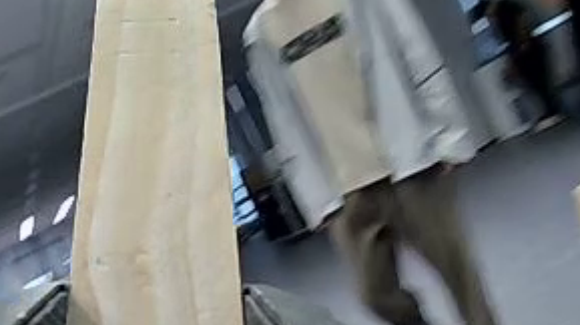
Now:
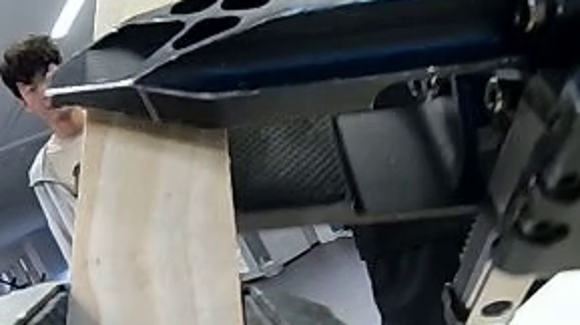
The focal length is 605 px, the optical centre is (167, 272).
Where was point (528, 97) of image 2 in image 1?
moved
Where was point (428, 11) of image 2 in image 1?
moved
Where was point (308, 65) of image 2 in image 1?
moved
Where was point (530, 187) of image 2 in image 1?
moved
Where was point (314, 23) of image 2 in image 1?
moved
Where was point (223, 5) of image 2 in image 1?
moved
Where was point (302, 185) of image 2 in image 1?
moved
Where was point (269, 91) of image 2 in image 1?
moved
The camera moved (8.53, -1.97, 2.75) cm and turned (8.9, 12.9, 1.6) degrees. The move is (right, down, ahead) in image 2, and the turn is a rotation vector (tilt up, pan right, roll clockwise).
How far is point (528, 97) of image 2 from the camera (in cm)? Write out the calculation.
Match in image 1: it moved, so can't triangulate
Estimated depth: about 10.8 cm
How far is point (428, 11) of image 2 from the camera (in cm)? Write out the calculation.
Match in image 1: it moved, so can't triangulate
Estimated depth: about 10.3 cm
